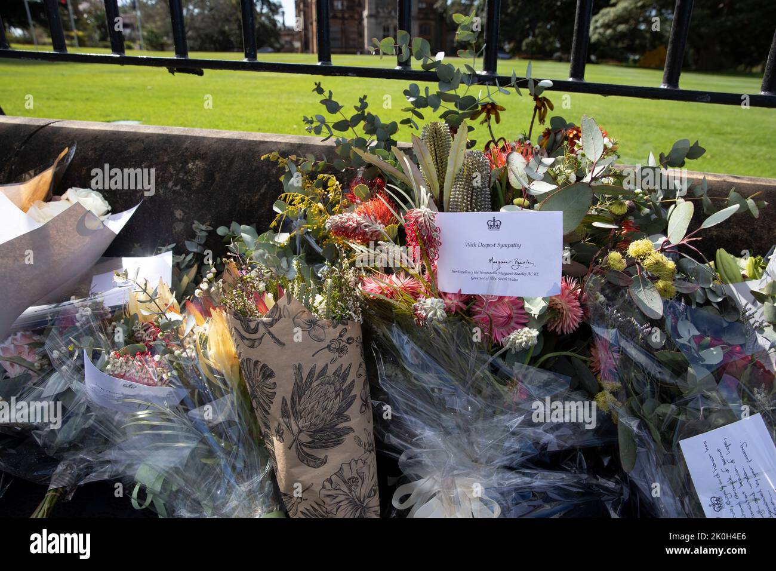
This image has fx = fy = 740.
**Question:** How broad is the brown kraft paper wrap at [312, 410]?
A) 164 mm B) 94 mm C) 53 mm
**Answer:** A

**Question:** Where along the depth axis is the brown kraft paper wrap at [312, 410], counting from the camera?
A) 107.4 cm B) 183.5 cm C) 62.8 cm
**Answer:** A

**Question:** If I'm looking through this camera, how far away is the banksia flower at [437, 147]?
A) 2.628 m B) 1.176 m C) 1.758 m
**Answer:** B

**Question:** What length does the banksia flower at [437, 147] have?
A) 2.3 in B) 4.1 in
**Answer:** B

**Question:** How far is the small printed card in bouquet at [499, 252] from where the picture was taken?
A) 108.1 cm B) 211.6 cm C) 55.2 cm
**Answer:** A

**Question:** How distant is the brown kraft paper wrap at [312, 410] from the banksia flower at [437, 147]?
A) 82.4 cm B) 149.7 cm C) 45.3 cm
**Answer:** C

